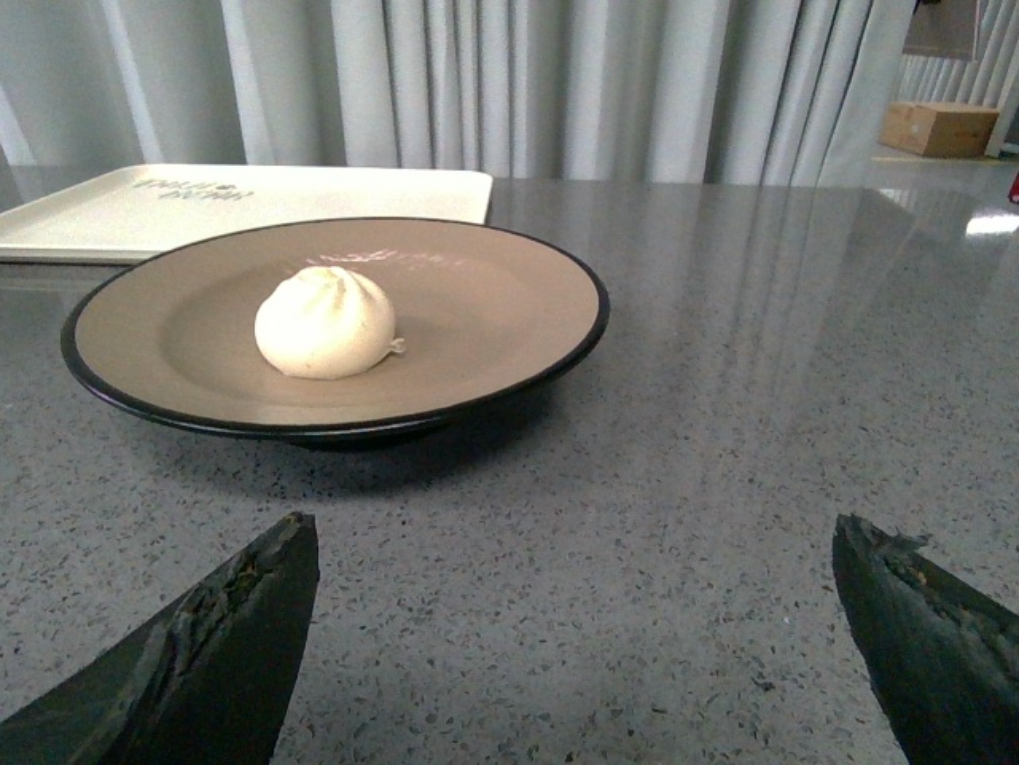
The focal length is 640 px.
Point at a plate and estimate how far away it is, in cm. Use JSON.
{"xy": [500, 309], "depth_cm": 31.3}
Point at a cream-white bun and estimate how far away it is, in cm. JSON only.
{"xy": [327, 322], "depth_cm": 24.9}
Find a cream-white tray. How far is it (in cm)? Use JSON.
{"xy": [132, 214], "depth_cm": 55.5}
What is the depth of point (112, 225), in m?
0.524
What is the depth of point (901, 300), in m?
0.413
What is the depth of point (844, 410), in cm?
29.3
